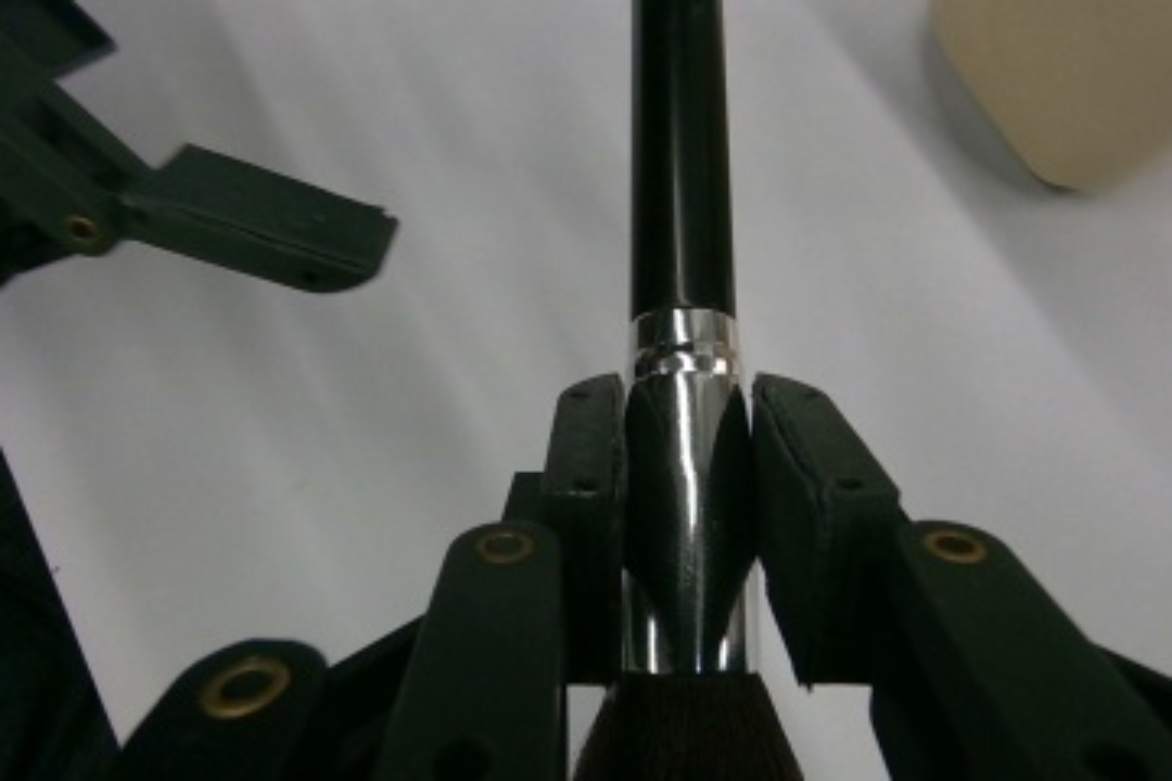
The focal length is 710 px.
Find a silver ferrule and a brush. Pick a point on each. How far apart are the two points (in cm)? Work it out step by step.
Silver ferrule: pixel (688, 512), depth ≈ 8.0 cm
Brush: pixel (688, 724), depth ≈ 7.1 cm
Gap across the image ≈ 2.0 cm
Depth gap = 8.0 - 7.1 = 0.9 cm
Straight-line distance = sqrt(gap across the image^2 + depth gap^2) = sqrt(2.0^2 + 0.9^2) = 2.2 cm
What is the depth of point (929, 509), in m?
0.19
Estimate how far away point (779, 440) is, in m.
0.08
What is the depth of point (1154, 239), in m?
0.20
